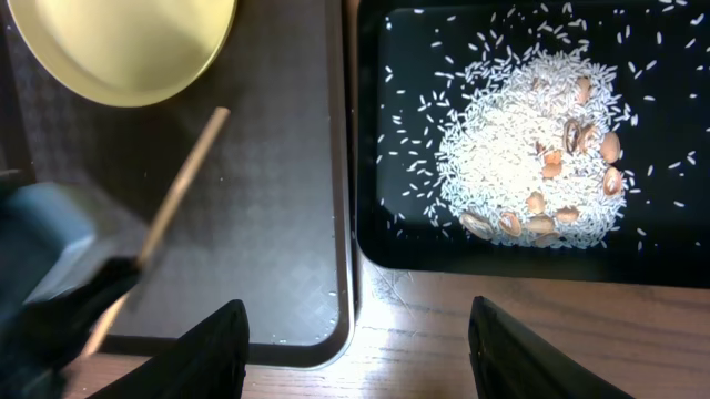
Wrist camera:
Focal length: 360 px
**Looking through the gripper camera, what's the vertical distance between the gripper's aim line and the black tray @ (669, 133)?**
Looks like 1.2 centimetres up.

**What's the lateral misalignment of the black tray @ (669, 133) relative to the jaws?**
Best guess: 21.0 centimetres to the right.

**How far forward until the jaws are level with the black tray @ (669, 133)?**
16.3 centimetres more.

